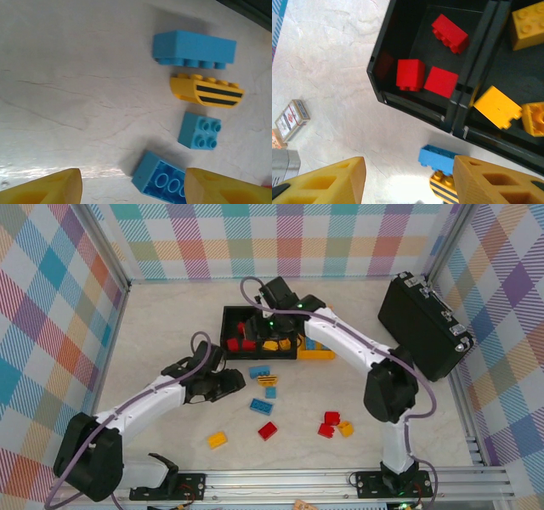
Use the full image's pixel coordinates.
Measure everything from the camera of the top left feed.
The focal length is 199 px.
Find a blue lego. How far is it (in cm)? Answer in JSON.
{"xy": [159, 181], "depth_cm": 17.3}
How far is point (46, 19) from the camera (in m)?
0.13
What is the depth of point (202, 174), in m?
0.08
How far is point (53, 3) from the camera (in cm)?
12.9
